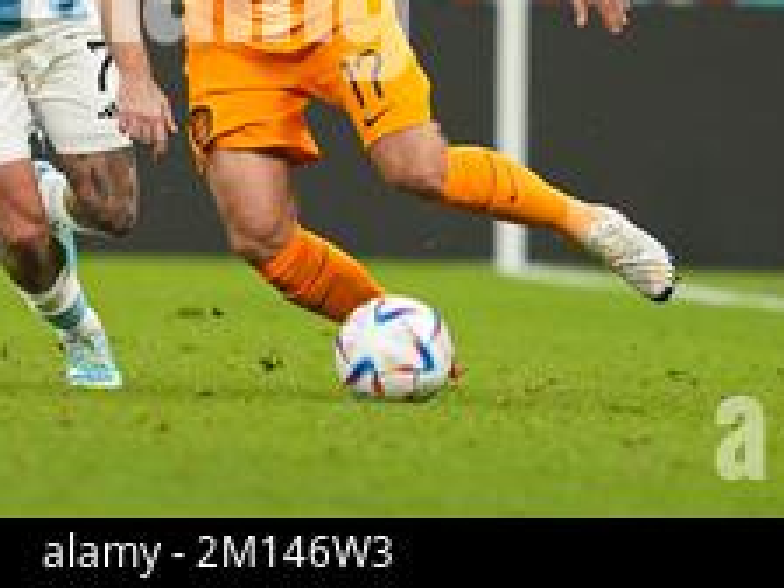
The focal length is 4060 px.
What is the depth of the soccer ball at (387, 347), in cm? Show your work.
Opposite edges: (334, 348), (455, 348)
True span ~ 34.5 cm
Span in pixels = 455 - 334 = 121 px
Distance = focal length * true span / span in pixels = 4060 * 34.5 / 121 = 1157.6 cm
